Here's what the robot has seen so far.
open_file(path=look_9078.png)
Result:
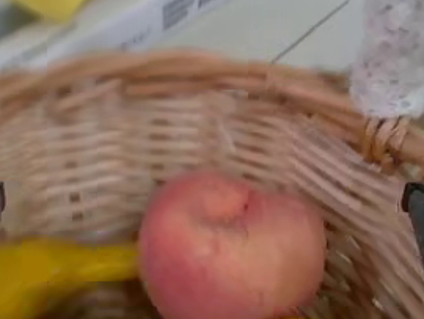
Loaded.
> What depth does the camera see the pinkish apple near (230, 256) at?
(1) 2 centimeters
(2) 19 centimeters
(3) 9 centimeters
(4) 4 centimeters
(2) 19 centimeters
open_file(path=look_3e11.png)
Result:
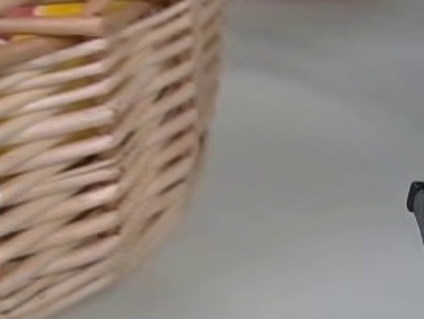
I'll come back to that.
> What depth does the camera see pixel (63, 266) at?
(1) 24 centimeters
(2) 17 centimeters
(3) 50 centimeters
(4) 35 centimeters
(2) 17 centimeters
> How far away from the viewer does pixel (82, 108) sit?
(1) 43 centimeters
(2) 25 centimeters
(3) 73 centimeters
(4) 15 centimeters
(4) 15 centimeters
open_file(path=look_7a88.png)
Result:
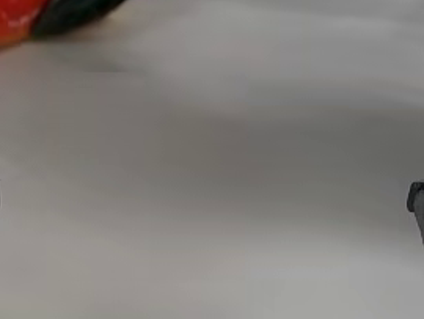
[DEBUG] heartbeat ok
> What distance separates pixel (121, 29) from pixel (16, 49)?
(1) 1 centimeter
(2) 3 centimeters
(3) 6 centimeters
(3) 6 centimeters
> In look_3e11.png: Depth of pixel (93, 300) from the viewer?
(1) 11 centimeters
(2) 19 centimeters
(2) 19 centimeters
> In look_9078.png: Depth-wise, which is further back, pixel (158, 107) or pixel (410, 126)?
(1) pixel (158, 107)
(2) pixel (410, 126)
(1) pixel (158, 107)
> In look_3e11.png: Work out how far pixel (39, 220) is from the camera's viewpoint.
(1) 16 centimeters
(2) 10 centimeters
(1) 16 centimeters
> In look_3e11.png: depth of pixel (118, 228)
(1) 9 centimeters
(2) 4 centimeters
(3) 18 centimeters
(3) 18 centimeters
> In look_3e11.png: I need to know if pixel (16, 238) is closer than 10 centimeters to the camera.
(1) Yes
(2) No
(2) No
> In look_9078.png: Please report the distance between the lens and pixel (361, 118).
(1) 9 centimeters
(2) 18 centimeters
(2) 18 centimeters
